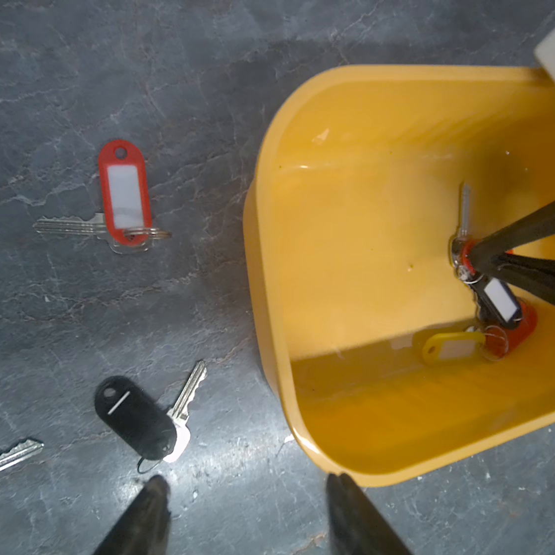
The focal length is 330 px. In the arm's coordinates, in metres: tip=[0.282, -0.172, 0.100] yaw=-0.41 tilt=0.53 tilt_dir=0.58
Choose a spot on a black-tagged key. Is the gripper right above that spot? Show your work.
Black-tagged key: at (127, 410)
Spot straight below the gripper: (196, 392)
Offset right in the image ~ -0.036 m
Offset up in the image ~ -0.005 m
Image right, in the arm's axes = (cos(yaw), sin(yaw)) = (cos(-0.41), sin(-0.41)) = (0.917, -0.399)
Image up, in the arm's axes = (-sin(yaw), cos(yaw)) = (0.399, 0.917)
Move = offset right * image right + offset up * image up = -0.036 * (0.917, -0.399) + (-0.005) * (0.399, 0.917) = (-0.035, 0.010) m
New position = tip + move = (0.282, -0.172) + (-0.035, 0.010) = (0.247, -0.162) m
Distance to move = sqrt((-0.035)**2 + 0.010**2) = 0.036 m
Lined up (within 0.02 m)? 0.036 >= 0.02, so no
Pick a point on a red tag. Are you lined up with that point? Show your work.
Red tag: at (127, 209)
Spot straight below the gripper: (196, 392)
Offset right in the image ~ -0.034 m
Offset up in the image ~ 0.092 m
Image right, in the arm's axes = (cos(yaw), sin(yaw)) = (cos(-0.41), sin(-0.41)) = (0.917, -0.399)
Image up, in the arm's axes = (-sin(yaw), cos(yaw)) = (0.399, 0.917)
Move = offset right * image right + offset up * image up = -0.034 * (0.917, -0.399) + 0.092 * (0.399, 0.917) = (0.006, 0.098) m
New position = tip + move = (0.282, -0.172) + (0.006, 0.098) = (0.288, -0.074) m
Distance to move = sqrt(0.006**2 + 0.098**2) = 0.098 m
Lined up (within 0.02 m)? 0.098 >= 0.02, so no
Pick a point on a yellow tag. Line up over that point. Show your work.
Yellow tag: at (447, 348)
Spot straight below the gripper: (196, 392)
Offset right in the image ~ 0.167 m
Offset up in the image ~ 0.016 m
Image right, in the arm's axes = (cos(yaw), sin(yaw)) = (cos(-0.41), sin(-0.41)) = (0.917, -0.399)
Image up, in the arm's axes = (-sin(yaw), cos(yaw)) = (0.399, 0.917)
Move = offset right * image right + offset up * image up = 0.167 * (0.917, -0.399) + 0.016 * (0.399, 0.917) = (0.160, -0.052) m
New position = tip + move = (0.282, -0.172) + (0.160, -0.052) = (0.442, -0.224) m
Distance to move = sqrt(0.160**2 + (-0.052)**2) = 0.168 m
Already lined up (within 0.02 m)? 0.168 >= 0.02, so no
